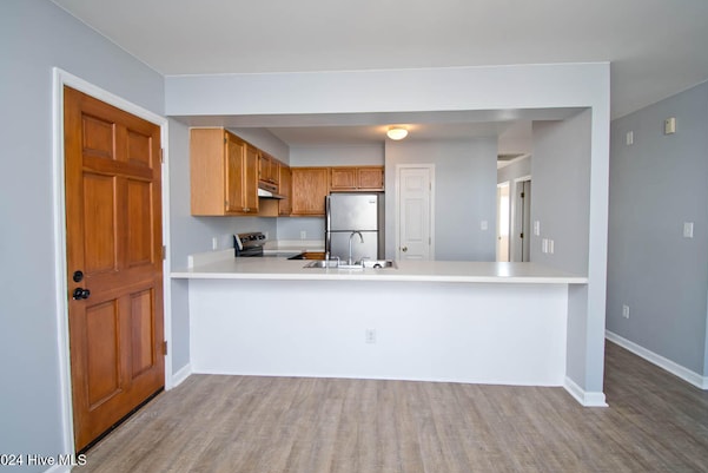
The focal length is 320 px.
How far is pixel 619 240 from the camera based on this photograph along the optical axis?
3327mm

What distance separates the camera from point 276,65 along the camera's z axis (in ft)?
7.34

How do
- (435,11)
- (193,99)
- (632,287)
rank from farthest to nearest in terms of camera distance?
(632,287) > (193,99) > (435,11)

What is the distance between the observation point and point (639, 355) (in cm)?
310

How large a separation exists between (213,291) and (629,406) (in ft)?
10.6

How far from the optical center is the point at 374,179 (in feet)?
15.7

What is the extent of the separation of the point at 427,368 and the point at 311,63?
2.48m

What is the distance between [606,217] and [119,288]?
3.24 meters

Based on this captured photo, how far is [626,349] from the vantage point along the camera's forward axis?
3249mm

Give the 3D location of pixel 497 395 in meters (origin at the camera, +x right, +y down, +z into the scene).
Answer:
(1.07, 1.19, 2.42)

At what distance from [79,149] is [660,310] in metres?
4.52

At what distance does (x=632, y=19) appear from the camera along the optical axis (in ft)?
5.59

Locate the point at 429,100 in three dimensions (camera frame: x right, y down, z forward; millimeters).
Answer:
(538, -968, 2269)

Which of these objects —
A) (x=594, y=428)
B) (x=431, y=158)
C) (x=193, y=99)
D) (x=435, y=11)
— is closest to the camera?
(x=435, y=11)

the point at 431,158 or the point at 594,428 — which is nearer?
the point at 594,428

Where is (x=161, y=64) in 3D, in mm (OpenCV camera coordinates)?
(-1340, -1204, 2229)

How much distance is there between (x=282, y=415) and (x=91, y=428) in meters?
1.06

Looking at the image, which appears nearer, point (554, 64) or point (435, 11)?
point (435, 11)

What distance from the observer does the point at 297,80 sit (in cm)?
234

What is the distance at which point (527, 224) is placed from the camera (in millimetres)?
5862

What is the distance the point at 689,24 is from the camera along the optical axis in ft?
5.74

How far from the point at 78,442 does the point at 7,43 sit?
199 centimetres

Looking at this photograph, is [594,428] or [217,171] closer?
[594,428]
